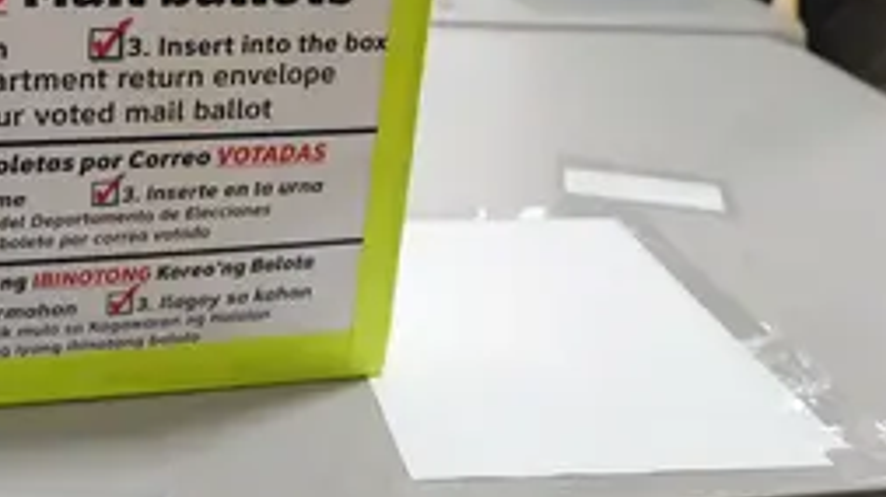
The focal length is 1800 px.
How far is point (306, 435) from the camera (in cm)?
89.8
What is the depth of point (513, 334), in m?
1.013
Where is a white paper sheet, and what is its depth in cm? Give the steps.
Position in the image: (572, 362)
Opposite edges: (397, 316), (838, 442)
Span in pixels = √((838 − 397)² + (442 − 316)²) = 459 px
True span ≈ 24.9 cm
Distance from the camera = focal length × true span ÷ span in pixels = 1800 × 24.9 ÷ 459 = 97.6 cm
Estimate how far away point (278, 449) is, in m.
0.884
